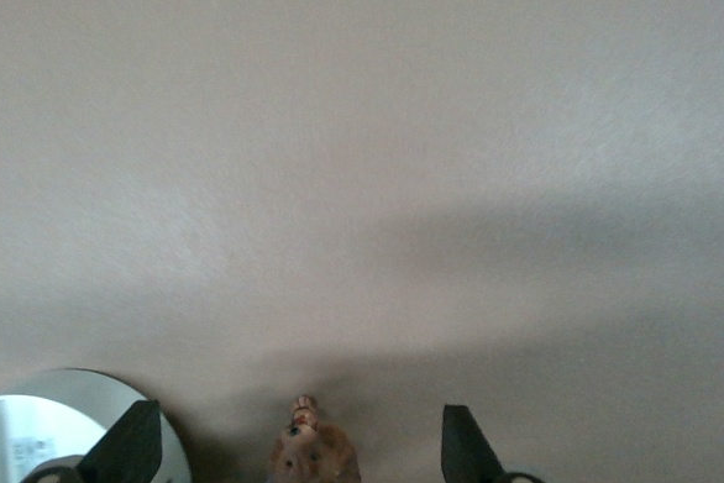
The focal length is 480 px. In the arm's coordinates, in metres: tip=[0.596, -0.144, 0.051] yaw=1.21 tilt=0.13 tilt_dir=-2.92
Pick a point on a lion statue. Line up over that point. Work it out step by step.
Lion statue: at (311, 479)
Going straight down, the gripper lands at: (302, 433)
Gap right in the image ≈ 0.005 m
Gap up in the image ≈ -0.010 m
Image right, in the arm's axes = (cos(yaw), sin(yaw)) = (cos(1.21), sin(1.21)) = (0.353, 0.936)
Image up, in the arm's axes = (-sin(yaw), cos(yaw)) = (-0.936, 0.353)
Move = gap right * image right + gap up * image up = 0.005 * (0.353, 0.936) + (-0.010) * (-0.936, 0.353) = (0.011, 0.001) m
New position = tip + move = (0.596, -0.144) + (0.011, 0.001) = (0.607, -0.143) m
Length of the move = sqrt(0.011^2 + 0.001^2) = 0.011 m
Lined up before moving (within 0.02 m)? 0.011 < 0.02, so yes
